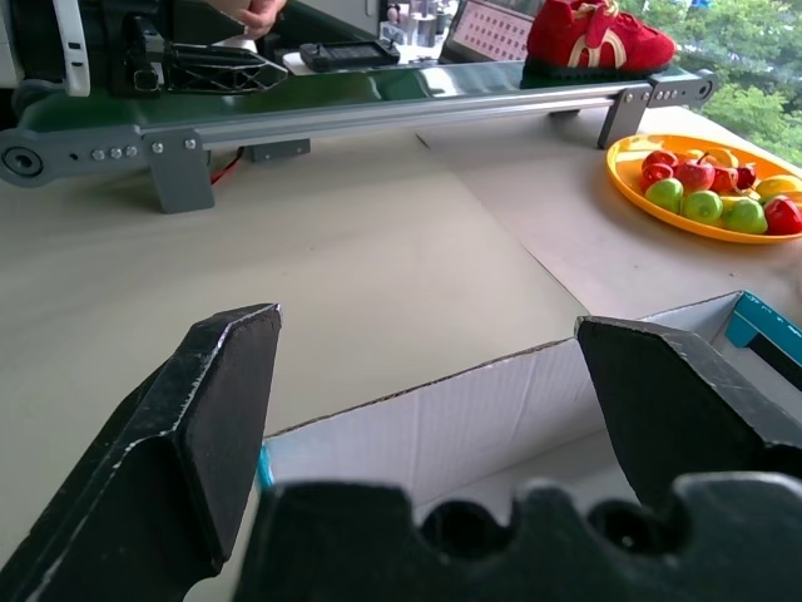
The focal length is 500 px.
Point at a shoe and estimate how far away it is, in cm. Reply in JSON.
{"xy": [583, 38], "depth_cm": 44.2}
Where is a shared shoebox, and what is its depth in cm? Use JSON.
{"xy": [505, 423], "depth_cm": 19.4}
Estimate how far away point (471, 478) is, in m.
0.210
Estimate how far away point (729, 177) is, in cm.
42.0
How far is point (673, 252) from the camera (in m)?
0.383
